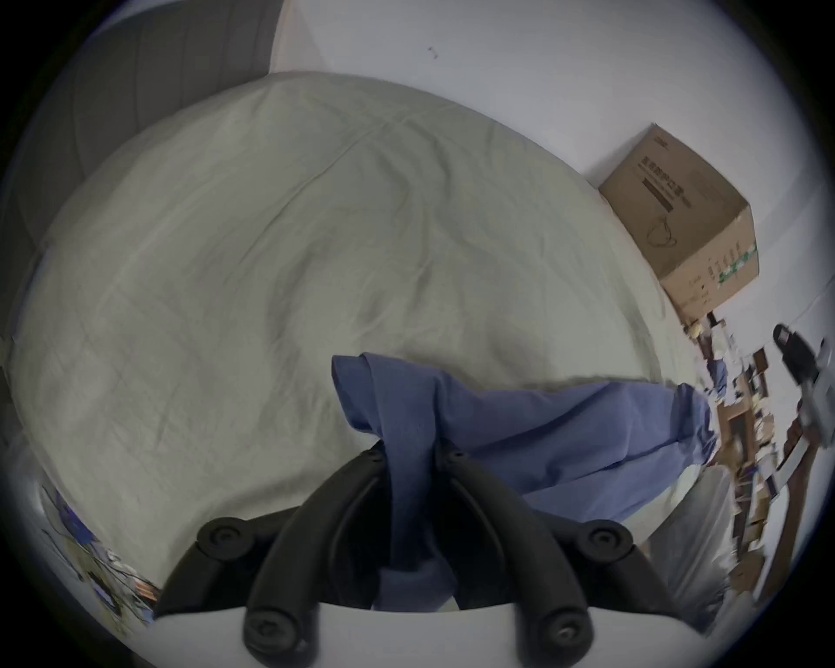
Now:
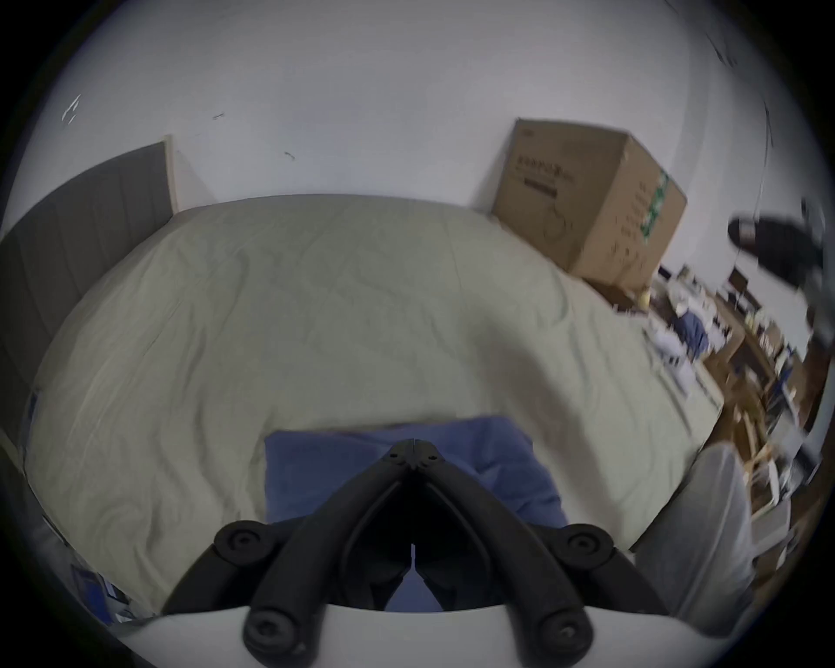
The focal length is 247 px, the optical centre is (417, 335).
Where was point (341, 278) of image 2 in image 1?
[540, 203]
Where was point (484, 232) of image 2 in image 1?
[604, 209]
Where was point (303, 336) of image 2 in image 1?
[540, 249]
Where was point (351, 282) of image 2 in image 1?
[548, 210]
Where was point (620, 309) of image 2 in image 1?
[684, 331]
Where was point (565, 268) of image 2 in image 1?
[657, 276]
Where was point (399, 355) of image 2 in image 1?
[605, 303]
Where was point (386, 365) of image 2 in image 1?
[602, 308]
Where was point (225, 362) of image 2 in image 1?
[470, 241]
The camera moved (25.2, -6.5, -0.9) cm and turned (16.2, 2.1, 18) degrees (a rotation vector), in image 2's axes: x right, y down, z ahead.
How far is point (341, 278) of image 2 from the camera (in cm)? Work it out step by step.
In image 1: (540, 203)
Lens distortion: too large to triangulate
Depth by eye ≈ 39.9 cm
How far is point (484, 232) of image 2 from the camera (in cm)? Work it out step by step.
In image 1: (604, 209)
Lens distortion: too large to triangulate
Depth by eye ≈ 76.7 cm
